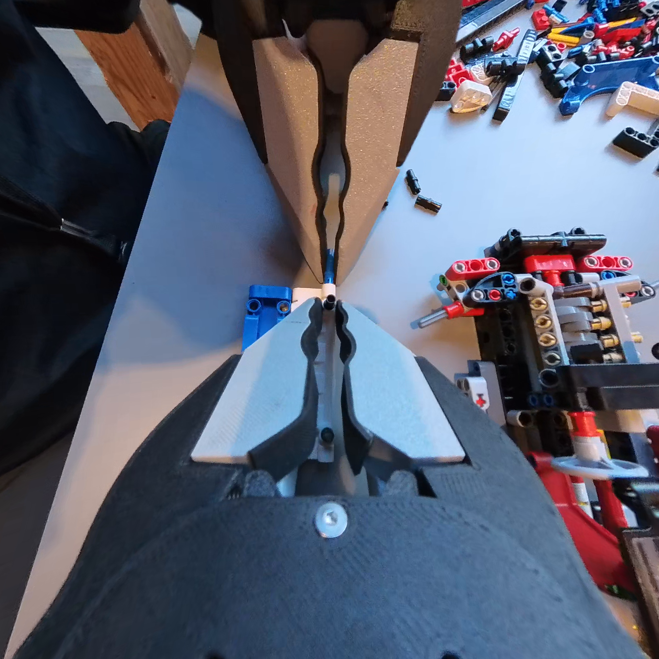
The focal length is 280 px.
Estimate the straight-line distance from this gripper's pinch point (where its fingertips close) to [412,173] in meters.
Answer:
0.10

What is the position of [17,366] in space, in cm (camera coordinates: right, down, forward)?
(-17.4, 2.1, 15.4)

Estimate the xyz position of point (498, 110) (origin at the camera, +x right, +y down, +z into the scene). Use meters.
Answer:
(0.115, -0.149, 0.188)

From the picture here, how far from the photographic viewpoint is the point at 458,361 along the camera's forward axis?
0.15 m

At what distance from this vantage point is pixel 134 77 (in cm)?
70.1

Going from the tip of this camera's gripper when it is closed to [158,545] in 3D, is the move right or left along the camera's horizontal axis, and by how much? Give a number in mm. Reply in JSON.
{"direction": "left", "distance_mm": 28}

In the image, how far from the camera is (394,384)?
8.4 cm

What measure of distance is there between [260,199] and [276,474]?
167 millimetres

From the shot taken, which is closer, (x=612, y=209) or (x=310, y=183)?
(x=310, y=183)

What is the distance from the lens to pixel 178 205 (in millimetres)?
179

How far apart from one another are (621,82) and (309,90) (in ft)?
0.79

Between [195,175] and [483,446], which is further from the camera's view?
[195,175]

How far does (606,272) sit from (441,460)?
5.51 inches

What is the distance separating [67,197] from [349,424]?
0.710ft

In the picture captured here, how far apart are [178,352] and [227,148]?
0.470ft

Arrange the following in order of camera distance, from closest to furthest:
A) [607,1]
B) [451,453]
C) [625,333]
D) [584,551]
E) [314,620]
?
[314,620]
[451,453]
[584,551]
[625,333]
[607,1]

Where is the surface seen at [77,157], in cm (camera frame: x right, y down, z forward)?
(-16.0, -10.9, 17.6)

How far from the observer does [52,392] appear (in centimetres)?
17.3

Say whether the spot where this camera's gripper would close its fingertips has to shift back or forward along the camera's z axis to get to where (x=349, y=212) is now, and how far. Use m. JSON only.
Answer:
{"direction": "back", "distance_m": 0.021}

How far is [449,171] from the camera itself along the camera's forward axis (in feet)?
0.60

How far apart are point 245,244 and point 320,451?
127 millimetres

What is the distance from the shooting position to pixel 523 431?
0.13 metres

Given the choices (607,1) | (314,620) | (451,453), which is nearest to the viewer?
(314,620)

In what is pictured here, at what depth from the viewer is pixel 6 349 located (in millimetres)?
149

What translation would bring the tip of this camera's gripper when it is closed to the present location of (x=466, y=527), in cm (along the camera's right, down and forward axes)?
(2.5, 4.9, -10.4)

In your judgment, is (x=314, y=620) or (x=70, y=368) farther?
(x=70, y=368)

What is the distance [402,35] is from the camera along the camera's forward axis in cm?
10.3
